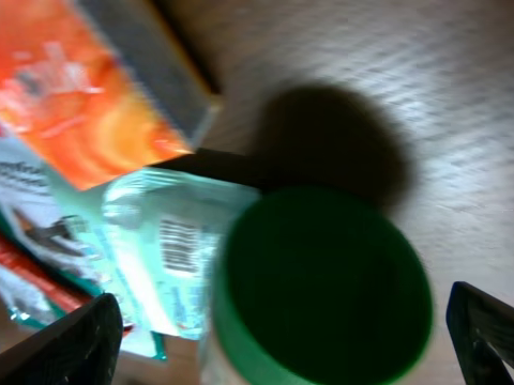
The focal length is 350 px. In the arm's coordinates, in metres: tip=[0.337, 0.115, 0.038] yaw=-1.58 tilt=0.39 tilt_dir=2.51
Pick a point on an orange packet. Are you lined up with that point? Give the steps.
Orange packet: at (26, 55)
Where the gripper would land: (275, 318)
Error right in the picture ~ -0.064 m
Error up in the picture ~ 0.059 m
Picture right, in the arm's axes = (cos(yaw), sin(yaw)) = (cos(-1.58), sin(-1.58)) = (-0.009, -1.000)
Picture up, in the arm's axes = (-sin(yaw), cos(yaw)) = (1.000, -0.009)
Move = error right * picture right + error up * picture up = -0.064 * (-0.009, -1.000) + 0.059 * (1.000, -0.009) = (0.060, 0.063) m
New position = tip + move = (0.337, 0.115) + (0.060, 0.063) = (0.397, 0.178) m
Distance to move = sqrt(0.060**2 + 0.063**2) = 0.087 m
Lined up (within 0.02 m)? 0.087 >= 0.02, so no
